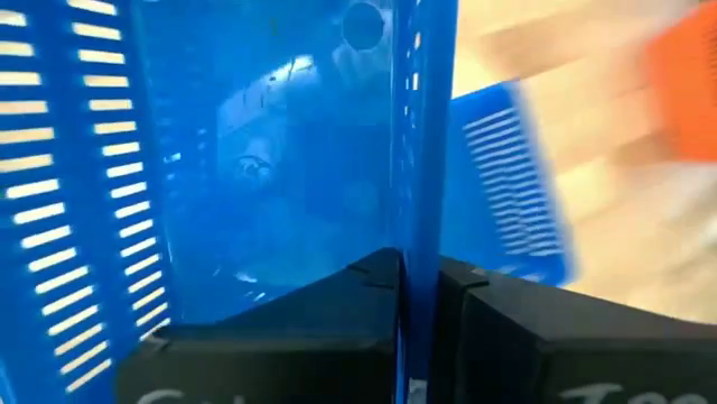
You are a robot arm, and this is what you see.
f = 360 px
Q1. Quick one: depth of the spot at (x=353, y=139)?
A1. 6.8 inches

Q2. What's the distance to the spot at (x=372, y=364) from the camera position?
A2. 1.4 inches

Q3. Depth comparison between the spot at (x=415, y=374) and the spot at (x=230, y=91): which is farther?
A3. the spot at (x=230, y=91)

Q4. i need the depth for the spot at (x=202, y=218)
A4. 7.3 inches

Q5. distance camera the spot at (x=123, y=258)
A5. 6.6 inches

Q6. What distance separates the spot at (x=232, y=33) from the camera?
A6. 6.7 inches

